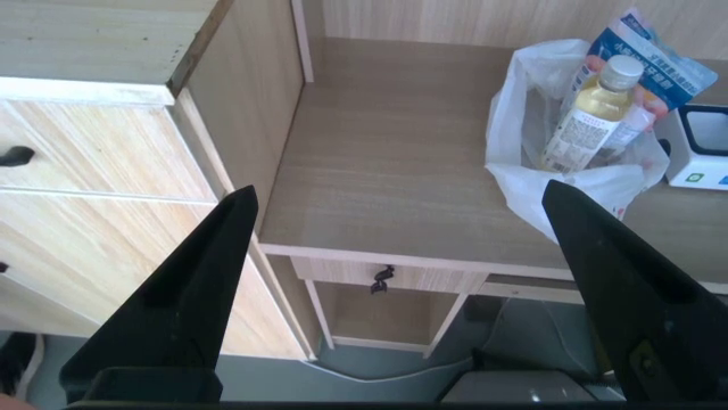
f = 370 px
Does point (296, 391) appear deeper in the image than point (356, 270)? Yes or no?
Yes
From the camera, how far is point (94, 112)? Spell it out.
Thirty centimetres
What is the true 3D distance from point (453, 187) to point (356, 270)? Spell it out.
Nineteen centimetres
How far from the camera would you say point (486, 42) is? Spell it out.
Seventy-four centimetres
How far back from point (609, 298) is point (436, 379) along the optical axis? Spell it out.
Ninety-eight centimetres
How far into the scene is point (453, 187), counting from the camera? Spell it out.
Fifty-five centimetres
